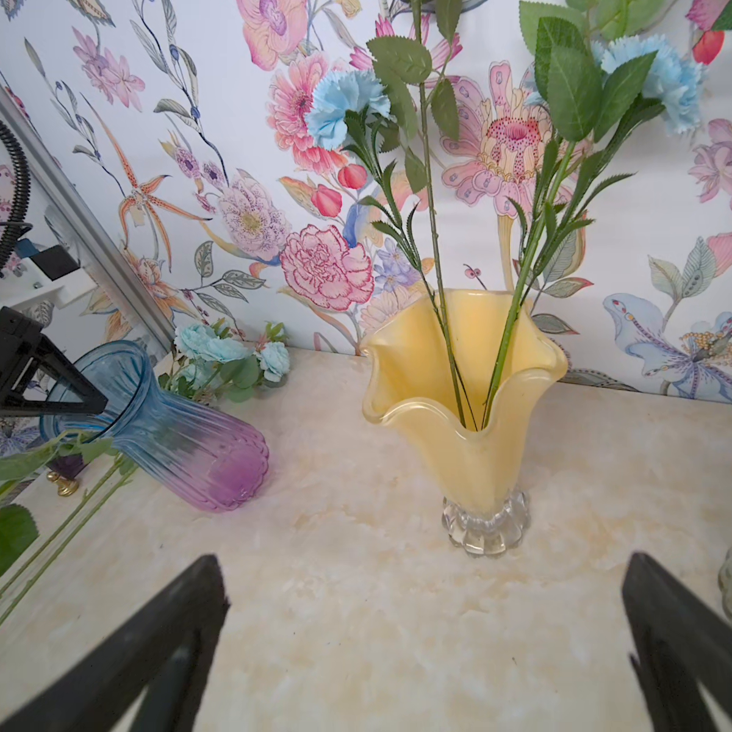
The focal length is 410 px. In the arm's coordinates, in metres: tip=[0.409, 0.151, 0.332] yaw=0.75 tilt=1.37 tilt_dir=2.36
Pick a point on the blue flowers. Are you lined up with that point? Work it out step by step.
Blue flowers: pixel (338, 110)
Where the gripper would land if lowered vertically: below the image
Offset right in the image: about -0.056 m
Offset up in the image: about 0.305 m
Image right, in the arm's axes = (cos(yaw), sin(yaw)) = (cos(0.75), sin(0.75)) = (0.732, 0.682)
Image up, in the arm's axes = (-sin(yaw), cos(yaw)) = (-0.682, 0.732)
Move = offset right * image right + offset up * image up = -0.056 * (0.732, 0.682) + 0.305 * (-0.682, 0.732) = (-0.249, 0.185) m
New position = tip + move = (0.409, 0.151) + (-0.249, 0.185) = (0.160, 0.336) m
Distance to move = sqrt((-0.249)^2 + 0.185^2) = 0.310 m
Lined up (within 0.02 m)? 0.310 >= 0.02, so no
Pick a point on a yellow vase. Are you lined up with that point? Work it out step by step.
Yellow vase: pixel (421, 386)
Where the gripper would land if lowered vertically: below the image
Offset right in the image: about -0.031 m
Offset up in the image: about 0.215 m
Image right, in the arm's axes = (cos(yaw), sin(yaw)) = (cos(0.75), sin(0.75)) = (0.732, 0.682)
Image up, in the arm's axes = (-sin(yaw), cos(yaw)) = (-0.682, 0.732)
Move = offset right * image right + offset up * image up = -0.031 * (0.732, 0.682) + 0.215 * (-0.682, 0.732) = (-0.169, 0.136) m
New position = tip + move = (0.409, 0.151) + (-0.169, 0.136) = (0.240, 0.287) m
Distance to move = sqrt((-0.169)^2 + 0.136^2) = 0.217 m
Lined up (within 0.02 m)? 0.217 >= 0.02, so no
